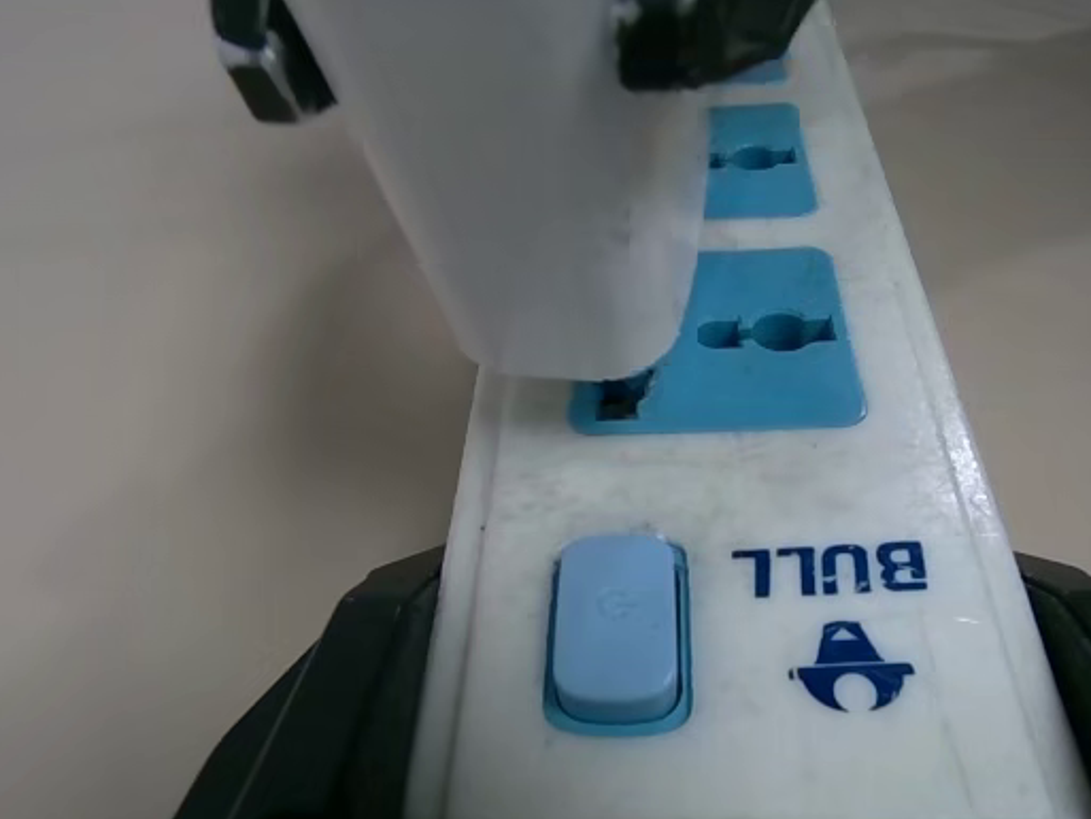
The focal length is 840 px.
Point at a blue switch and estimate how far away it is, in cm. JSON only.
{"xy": [617, 681], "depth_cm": 7.0}
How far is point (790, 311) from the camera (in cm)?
10.1
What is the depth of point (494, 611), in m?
0.078
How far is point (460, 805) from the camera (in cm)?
6.7
